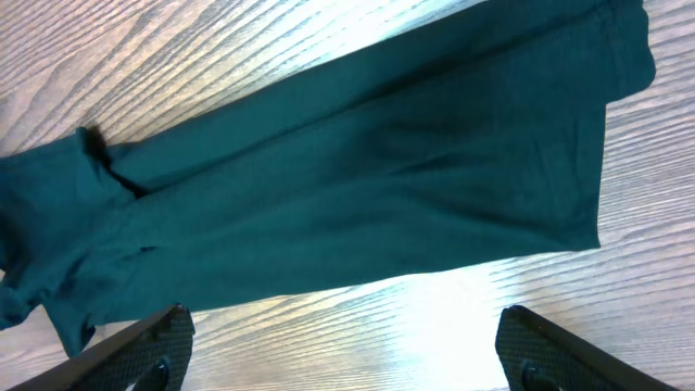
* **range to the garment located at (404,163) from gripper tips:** 19.4 cm
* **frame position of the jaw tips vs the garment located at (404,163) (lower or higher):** lower
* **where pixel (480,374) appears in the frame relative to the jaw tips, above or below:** below
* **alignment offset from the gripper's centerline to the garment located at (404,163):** 4.5 cm to the right, then 2.1 cm down
